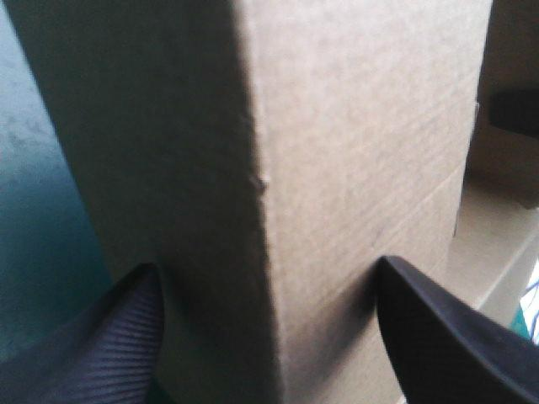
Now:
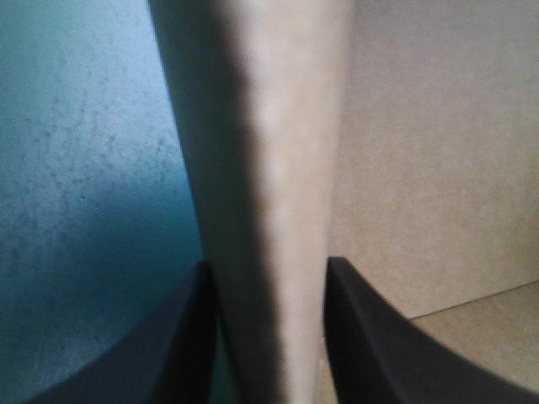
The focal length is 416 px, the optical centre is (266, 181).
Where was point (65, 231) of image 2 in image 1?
out of view
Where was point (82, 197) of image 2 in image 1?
out of view
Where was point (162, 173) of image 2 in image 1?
[19, 162]
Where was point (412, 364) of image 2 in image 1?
on the gripper
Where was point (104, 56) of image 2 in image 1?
out of view
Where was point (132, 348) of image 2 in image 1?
on the gripper
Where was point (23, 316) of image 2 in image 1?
out of view
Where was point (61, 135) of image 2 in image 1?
out of view
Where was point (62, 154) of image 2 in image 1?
out of view
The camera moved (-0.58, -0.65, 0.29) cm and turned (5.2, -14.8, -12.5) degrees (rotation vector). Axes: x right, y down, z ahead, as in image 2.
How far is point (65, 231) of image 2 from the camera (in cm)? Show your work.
In image 1: out of view, so can't triangulate
Depth by eye ~ 25.6 cm
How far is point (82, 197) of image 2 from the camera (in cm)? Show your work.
In image 1: out of view, so can't triangulate
Depth by eye ~ 26.4 cm
